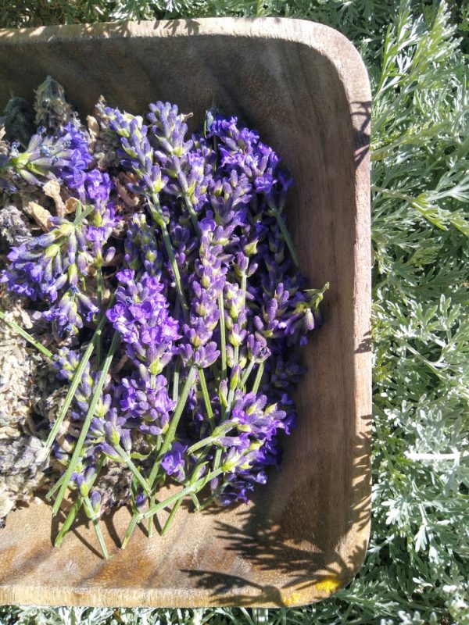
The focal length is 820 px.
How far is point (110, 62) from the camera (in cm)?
28.3
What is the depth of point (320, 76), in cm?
26.9
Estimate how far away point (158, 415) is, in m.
0.26
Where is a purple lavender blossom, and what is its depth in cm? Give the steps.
Pixel: (144, 320)
Edges: (128, 269), (159, 372)
Size in pixels = sqrt((159 - 128)^2 + (372 - 269)^2) = 108 px
True size ≈ 3.4 cm
Distance from the camera = focal length * true size / size in pixels = 820 * 3.4 / 108 = 25.8 cm
